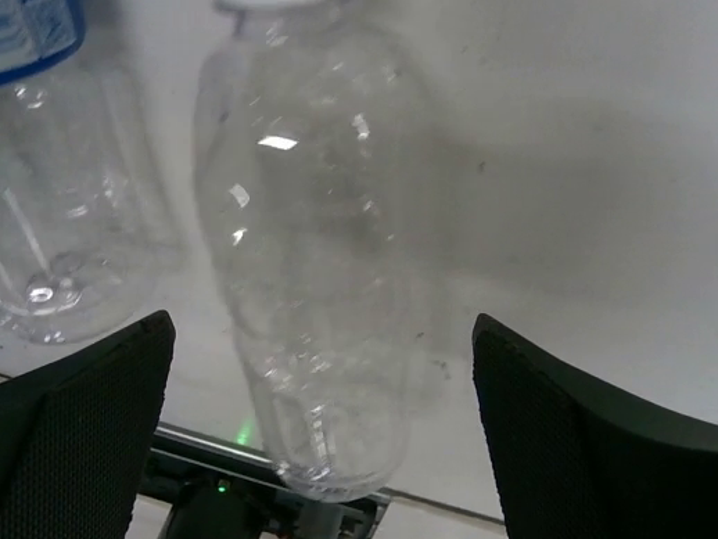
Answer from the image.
Can you see whether pixel 546,129 or pixel 284,157 is farther from the camera?
pixel 284,157
how far away is pixel 524,202 from the camera in this shot
Report lengths in inches.
7.1
distance from pixel 524,202 to pixel 401,293 in inches?
2.5
What's the depth to pixel 139,157 in inches?
7.9
is pixel 401,293 nearer to camera compared to pixel 523,223
Answer yes or no.
No.
Could you check if pixel 638,164 is closer to the camera than 10 in? Answer yes or no.
Yes.
